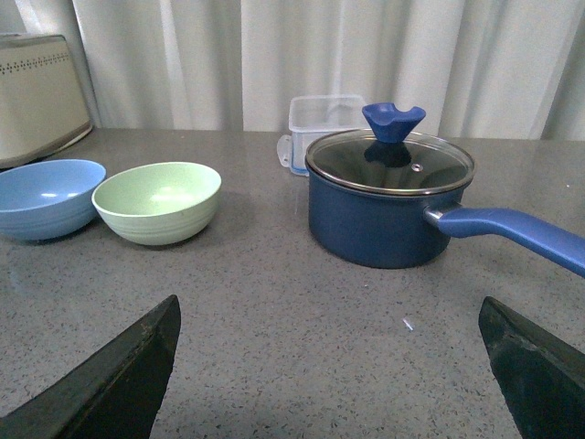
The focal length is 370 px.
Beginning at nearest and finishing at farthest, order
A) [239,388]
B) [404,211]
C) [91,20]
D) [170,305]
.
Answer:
1. [170,305]
2. [239,388]
3. [404,211]
4. [91,20]

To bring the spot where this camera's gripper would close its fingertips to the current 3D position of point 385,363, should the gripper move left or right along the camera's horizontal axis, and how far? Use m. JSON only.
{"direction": "right", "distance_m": 0.060}

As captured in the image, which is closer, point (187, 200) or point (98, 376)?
point (98, 376)

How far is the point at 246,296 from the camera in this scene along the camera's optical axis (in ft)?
1.07

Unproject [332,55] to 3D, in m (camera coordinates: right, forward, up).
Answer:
(0.072, 0.667, 0.310)

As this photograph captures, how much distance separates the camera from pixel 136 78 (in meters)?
0.72

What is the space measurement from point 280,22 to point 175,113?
0.916ft

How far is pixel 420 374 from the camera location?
0.26 metres

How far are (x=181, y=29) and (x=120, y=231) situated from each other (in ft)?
1.50

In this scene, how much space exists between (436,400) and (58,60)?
764 millimetres

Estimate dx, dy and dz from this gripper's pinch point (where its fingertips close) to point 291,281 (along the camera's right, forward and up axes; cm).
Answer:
(-1.0, 24.4, -3.2)

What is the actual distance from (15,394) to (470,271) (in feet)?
1.27

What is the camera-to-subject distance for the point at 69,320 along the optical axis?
0.994 feet

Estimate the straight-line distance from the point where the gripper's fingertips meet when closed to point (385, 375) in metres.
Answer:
0.19

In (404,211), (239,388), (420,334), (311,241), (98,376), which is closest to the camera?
(98,376)

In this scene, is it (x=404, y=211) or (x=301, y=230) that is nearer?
(x=404, y=211)

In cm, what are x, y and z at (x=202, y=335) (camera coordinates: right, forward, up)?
(-7.2, 28.8, -8.8)

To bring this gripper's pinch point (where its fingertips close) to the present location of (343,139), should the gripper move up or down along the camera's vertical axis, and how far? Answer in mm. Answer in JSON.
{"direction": "up", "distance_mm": 119}

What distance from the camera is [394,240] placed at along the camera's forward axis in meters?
0.34

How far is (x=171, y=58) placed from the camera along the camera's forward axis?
67.9 cm

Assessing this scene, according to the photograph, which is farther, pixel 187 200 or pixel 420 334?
pixel 187 200

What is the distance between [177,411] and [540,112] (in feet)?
2.59

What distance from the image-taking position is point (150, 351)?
8.1 cm

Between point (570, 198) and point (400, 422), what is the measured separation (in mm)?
449

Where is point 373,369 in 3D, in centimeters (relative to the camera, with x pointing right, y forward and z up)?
(5.8, 26.0, -10.5)

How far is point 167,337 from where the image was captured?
0.09 m

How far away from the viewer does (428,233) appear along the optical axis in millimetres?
336
